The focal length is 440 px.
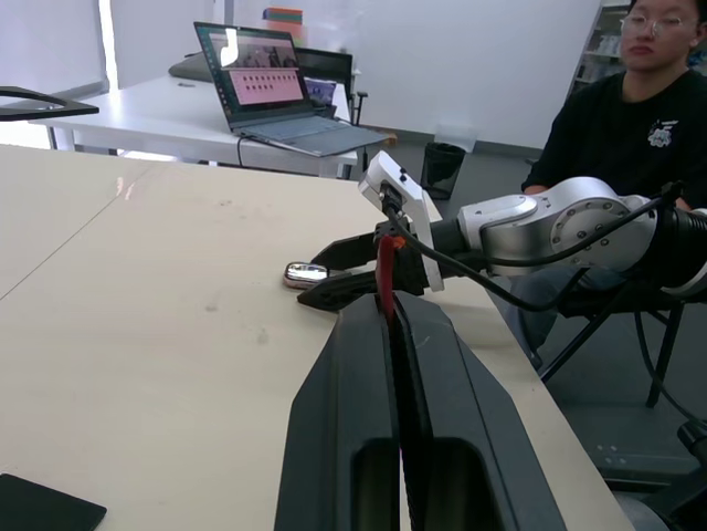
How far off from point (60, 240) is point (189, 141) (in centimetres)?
54.8

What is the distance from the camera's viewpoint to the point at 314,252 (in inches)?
17.81

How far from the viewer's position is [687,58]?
97.1 centimetres

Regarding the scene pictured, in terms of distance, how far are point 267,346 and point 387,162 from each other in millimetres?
162

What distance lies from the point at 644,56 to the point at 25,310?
1.219m

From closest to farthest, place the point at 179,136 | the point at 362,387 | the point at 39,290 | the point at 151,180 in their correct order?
the point at 362,387, the point at 39,290, the point at 151,180, the point at 179,136

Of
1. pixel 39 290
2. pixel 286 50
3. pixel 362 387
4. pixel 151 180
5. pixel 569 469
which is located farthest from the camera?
pixel 286 50

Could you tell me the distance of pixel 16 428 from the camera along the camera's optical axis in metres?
0.229

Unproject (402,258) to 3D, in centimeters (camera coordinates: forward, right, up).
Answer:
(33.6, 3.7, 0.7)

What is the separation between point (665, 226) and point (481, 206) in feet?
0.425

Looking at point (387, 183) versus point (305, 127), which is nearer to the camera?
point (387, 183)

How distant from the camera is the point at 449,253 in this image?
34.7 centimetres

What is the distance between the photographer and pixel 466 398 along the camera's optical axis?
2.61 inches

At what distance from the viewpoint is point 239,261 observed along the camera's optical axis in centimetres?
41.5

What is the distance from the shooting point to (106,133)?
36.35 inches

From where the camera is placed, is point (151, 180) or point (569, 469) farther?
point (151, 180)

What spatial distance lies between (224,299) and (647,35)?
110.3 centimetres

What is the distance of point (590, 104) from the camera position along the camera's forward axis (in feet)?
3.604

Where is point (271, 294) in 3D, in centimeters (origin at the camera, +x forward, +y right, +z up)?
(37.2, -7.0, -2.3)

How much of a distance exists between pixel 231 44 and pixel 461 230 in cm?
88.9

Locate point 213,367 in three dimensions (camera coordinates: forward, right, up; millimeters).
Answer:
(288, -92, -66)

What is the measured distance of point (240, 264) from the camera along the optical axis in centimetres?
40.9
